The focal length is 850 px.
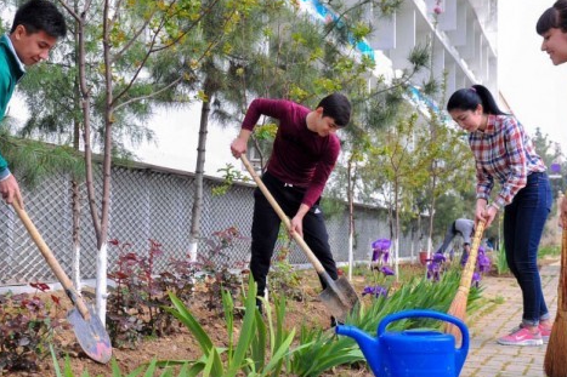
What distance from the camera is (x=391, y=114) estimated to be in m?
10.5

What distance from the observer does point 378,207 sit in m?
20.5

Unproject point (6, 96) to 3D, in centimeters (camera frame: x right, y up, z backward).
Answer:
(-132, 44, -404)

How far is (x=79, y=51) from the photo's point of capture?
4.84m

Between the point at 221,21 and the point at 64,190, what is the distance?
2.99m

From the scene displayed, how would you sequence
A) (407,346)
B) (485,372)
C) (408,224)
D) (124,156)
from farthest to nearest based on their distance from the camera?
(408,224) → (124,156) → (485,372) → (407,346)

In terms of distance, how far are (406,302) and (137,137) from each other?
380cm

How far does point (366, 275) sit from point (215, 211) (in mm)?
4050

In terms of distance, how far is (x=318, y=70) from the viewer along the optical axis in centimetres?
898

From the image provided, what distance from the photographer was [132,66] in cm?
757

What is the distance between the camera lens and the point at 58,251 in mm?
9165

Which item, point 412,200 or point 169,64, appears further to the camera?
point 412,200

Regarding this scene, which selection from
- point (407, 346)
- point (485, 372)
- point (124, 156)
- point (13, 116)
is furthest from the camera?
point (124, 156)

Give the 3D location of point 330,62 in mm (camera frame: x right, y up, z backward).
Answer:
(530, 1414, -9487)

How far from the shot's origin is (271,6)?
26.1ft

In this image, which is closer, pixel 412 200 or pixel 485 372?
pixel 485 372

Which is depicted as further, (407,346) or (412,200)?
(412,200)

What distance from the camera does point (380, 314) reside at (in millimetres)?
4868

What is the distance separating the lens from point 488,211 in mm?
5090

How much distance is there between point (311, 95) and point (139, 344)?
4.11 meters

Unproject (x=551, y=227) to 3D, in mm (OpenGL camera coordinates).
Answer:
(11772, -1702, -37326)

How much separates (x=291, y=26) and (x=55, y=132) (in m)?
2.78

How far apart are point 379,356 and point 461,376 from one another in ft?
4.63
